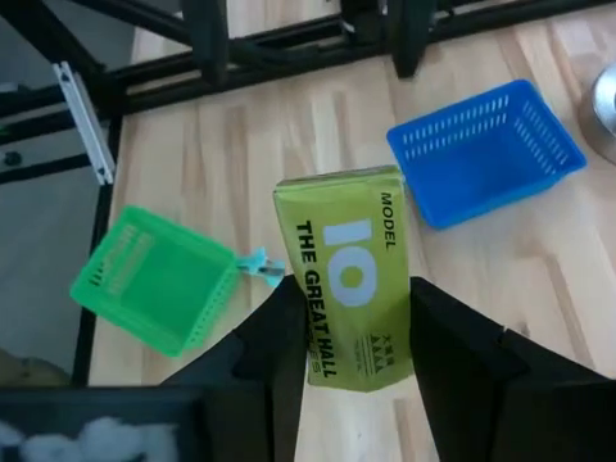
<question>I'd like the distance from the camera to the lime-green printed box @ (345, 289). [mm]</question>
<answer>The lime-green printed box @ (345, 289) sits about 96 millimeters away.</answer>
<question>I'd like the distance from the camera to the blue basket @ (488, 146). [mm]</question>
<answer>The blue basket @ (488, 146) sits about 450 millimeters away.</answer>
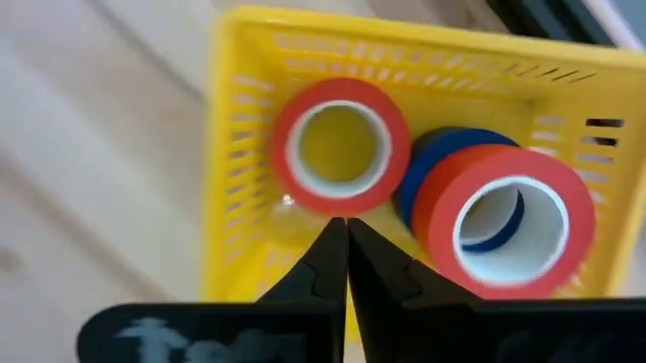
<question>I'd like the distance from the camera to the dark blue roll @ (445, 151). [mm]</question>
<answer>The dark blue roll @ (445, 151) sits about 143 millimeters away.</answer>
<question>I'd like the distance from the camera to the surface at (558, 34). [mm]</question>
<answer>The surface at (558, 34) sits about 152 millimeters away.</answer>
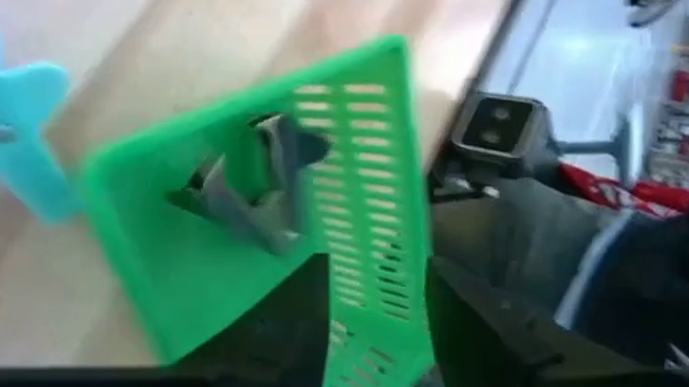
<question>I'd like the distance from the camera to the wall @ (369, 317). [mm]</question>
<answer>The wall @ (369, 317) sits about 222 millimeters away.</answer>
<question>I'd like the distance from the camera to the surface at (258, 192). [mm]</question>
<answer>The surface at (258, 192) sits about 181 millimeters away.</answer>
